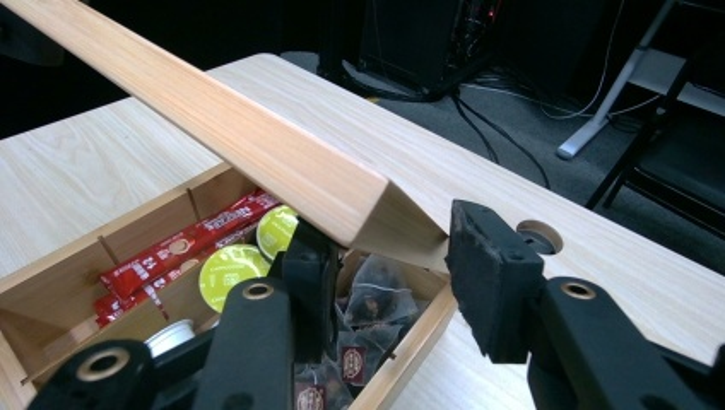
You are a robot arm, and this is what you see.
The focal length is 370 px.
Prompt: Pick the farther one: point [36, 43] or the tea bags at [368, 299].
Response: The tea bags at [368, 299]

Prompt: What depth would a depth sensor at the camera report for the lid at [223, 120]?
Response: 8.8 centimeters

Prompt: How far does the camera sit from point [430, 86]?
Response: 176.3 centimeters

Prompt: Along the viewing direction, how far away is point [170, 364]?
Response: 6.0 centimeters

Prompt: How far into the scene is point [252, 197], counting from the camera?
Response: 34.6 centimeters

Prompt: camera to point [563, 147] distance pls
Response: 159.1 centimeters

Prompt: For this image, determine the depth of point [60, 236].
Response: 35.1 centimeters

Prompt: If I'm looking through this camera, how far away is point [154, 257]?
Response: 27.5 centimeters

